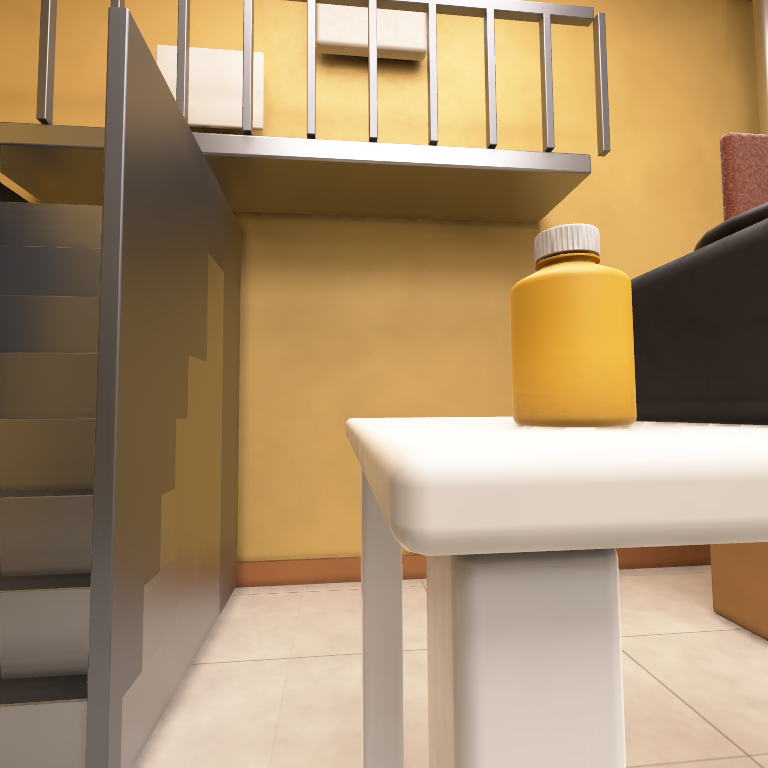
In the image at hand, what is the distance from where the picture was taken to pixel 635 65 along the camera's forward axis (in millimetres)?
2263

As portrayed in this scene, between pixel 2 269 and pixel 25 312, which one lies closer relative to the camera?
pixel 25 312

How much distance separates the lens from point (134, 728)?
939 millimetres

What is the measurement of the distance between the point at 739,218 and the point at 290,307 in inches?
72.75

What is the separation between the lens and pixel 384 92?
2116mm

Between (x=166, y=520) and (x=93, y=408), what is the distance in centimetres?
39.8

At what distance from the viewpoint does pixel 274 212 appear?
2.02 meters

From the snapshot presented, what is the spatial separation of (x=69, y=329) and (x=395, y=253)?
1302 millimetres

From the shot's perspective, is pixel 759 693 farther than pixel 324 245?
No

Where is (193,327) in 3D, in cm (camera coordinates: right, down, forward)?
(-56.0, -16.6, 133.1)

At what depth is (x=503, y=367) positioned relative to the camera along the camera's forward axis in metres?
2.10

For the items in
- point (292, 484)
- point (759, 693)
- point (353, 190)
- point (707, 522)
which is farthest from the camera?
point (292, 484)

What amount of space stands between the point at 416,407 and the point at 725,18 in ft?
8.46

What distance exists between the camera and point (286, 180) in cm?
174.3

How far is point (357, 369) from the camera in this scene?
2.02 metres

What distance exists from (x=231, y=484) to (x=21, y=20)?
7.222ft

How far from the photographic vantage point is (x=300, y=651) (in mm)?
1385

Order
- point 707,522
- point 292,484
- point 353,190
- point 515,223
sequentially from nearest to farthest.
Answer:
point 707,522, point 353,190, point 292,484, point 515,223

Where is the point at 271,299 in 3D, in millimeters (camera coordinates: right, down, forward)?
(-497, -373, 2002)

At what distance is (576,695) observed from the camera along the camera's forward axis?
5.50 inches

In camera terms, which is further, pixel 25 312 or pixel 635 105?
pixel 635 105

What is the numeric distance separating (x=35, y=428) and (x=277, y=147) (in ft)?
3.80

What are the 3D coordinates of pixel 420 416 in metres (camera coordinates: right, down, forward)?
(0.164, 0.146, 2.040)
